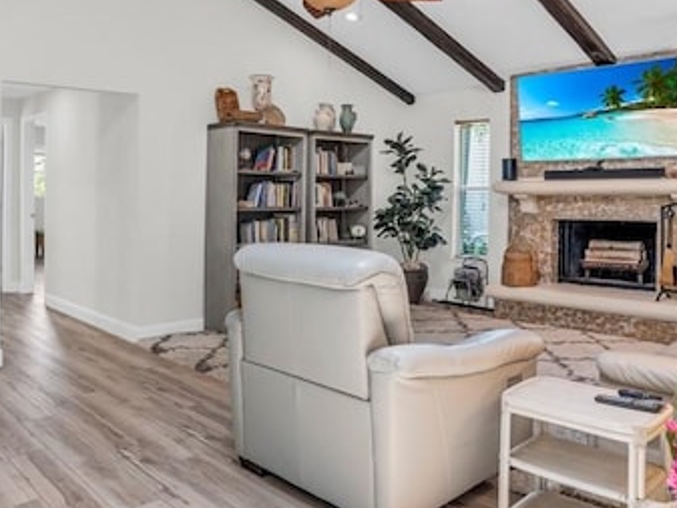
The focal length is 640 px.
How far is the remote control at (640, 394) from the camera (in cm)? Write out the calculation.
Opposite edges: (617, 391), (663, 397)
Actual size across the view ≈ 16.3 cm
Size in pixels = sqrt((663 - 617)^2 + (397 - 391)^2) = 46 px
Distance = focal length * actual size / size in pixels = 640 * 16.3 / 46 = 226.8 cm
